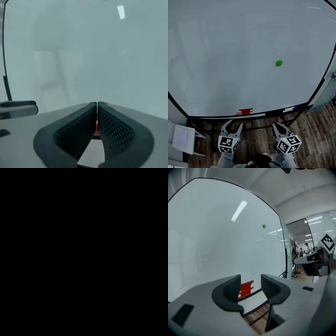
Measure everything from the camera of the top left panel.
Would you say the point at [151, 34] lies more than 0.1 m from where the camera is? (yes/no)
Yes.
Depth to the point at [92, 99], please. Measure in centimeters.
32.7 cm.
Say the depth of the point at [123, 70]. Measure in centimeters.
25.9 cm.
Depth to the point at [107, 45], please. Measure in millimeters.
260 mm.
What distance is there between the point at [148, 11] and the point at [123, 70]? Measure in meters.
0.182 m.
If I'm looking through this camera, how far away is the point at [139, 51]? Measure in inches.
8.9 in.
